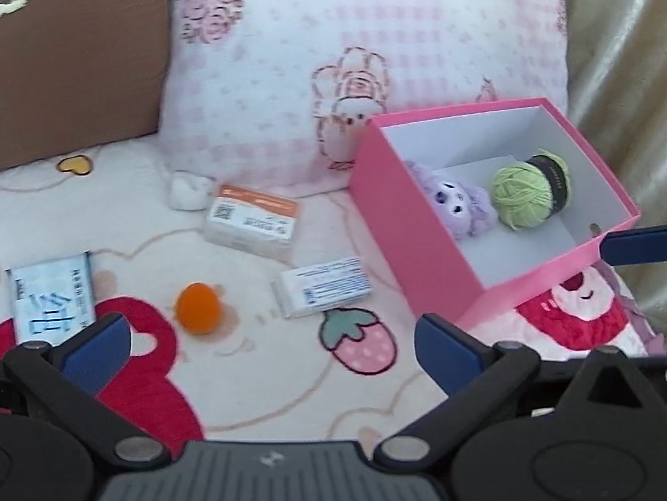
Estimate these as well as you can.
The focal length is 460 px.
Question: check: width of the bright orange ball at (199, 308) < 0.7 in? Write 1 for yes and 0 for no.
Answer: 0

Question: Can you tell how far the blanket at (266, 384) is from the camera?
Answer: around 14.3 in

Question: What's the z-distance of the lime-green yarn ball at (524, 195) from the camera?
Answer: around 18.0 in

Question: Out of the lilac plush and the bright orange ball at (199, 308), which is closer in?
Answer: the bright orange ball

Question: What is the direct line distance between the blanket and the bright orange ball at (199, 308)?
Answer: around 3.4 in

